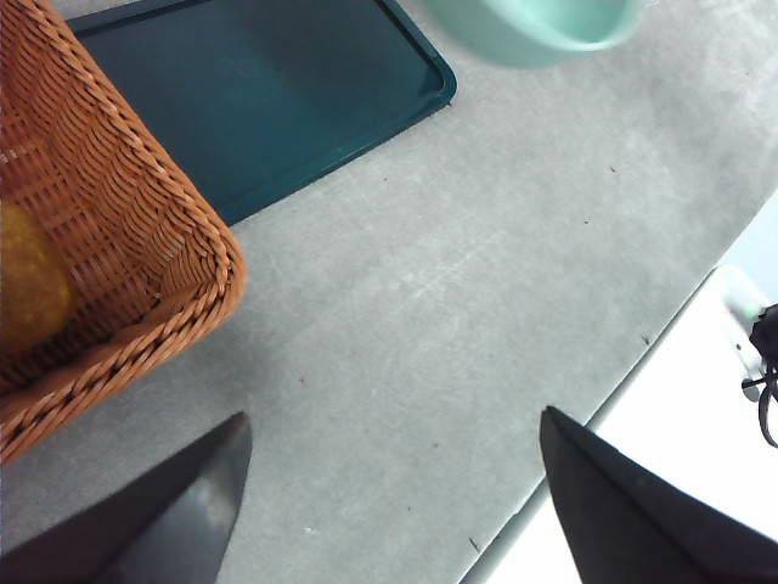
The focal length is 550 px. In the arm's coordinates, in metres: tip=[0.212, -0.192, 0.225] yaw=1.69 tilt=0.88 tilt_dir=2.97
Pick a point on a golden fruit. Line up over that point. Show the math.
Golden fruit: pixel (28, 290)
Going straight down, the gripper lands at: (276, 513)
Error right in the picture ≈ -0.124 m
Error up in the picture ≈ 0.082 m
Picture right, in the arm's axes = (cos(yaw), sin(yaw)) = (cos(1.69), sin(1.69)) = (-0.119, 0.993)
Picture up, in the arm's axes = (-sin(yaw), cos(yaw)) = (-0.993, -0.119)
Move = error right * picture right + error up * picture up = -0.124 * (-0.119, 0.993) + 0.082 * (-0.993, -0.119) = (-0.067, -0.133) m
Goal = tip + move = (0.212, -0.192) + (-0.067, -0.133) = (0.145, -0.325) m
Length of the move = sqrt((-0.067)^2 + (-0.133)^2) = 0.149 m
Already lined up (within 0.02 m)? 0.149 >= 0.02, so no
